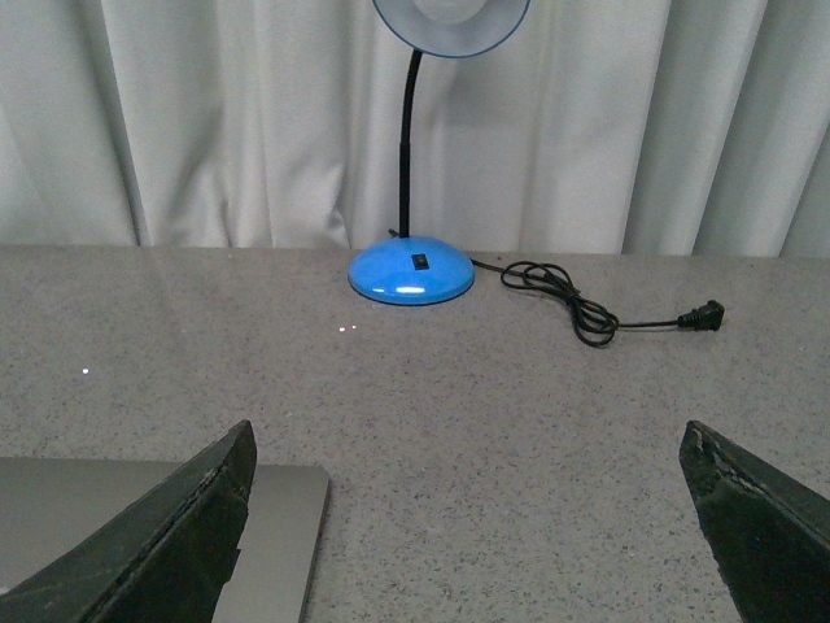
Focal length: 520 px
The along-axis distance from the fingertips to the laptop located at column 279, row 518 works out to 12.5 centimetres.
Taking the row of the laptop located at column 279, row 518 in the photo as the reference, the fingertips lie above it.
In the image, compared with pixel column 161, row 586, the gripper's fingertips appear higher.
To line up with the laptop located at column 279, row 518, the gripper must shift left.
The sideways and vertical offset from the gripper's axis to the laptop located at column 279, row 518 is 8.8 centimetres to the left and 18.2 centimetres down.
